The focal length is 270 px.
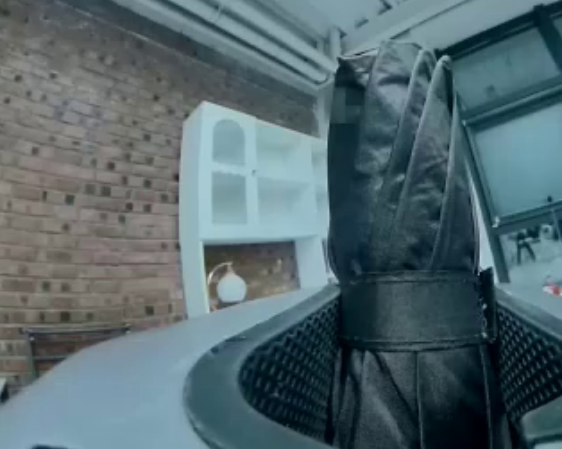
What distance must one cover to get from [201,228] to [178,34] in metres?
1.25

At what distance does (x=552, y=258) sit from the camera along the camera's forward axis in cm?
115.6

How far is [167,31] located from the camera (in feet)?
4.95

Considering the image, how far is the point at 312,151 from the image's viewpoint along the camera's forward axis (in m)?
1.87

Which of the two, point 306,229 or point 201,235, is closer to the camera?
point 201,235

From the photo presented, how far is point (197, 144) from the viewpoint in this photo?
132.3cm

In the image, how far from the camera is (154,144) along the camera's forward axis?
1.45m

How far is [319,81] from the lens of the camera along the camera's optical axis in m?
2.01

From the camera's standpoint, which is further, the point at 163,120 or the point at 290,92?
the point at 290,92

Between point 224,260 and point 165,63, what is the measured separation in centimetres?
116.7

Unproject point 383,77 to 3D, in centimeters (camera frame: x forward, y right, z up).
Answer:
(8.3, 3.4, 5.3)

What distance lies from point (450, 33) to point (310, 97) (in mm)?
1339

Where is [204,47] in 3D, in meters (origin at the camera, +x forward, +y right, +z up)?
(1.679, -0.599, 1.124)

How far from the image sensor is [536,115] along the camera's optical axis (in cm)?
110.8

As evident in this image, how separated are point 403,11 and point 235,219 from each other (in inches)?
72.96

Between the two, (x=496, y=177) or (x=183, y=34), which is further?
(x=183, y=34)

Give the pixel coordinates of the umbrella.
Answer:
[407, 308]

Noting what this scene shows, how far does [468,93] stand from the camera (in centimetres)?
152.5
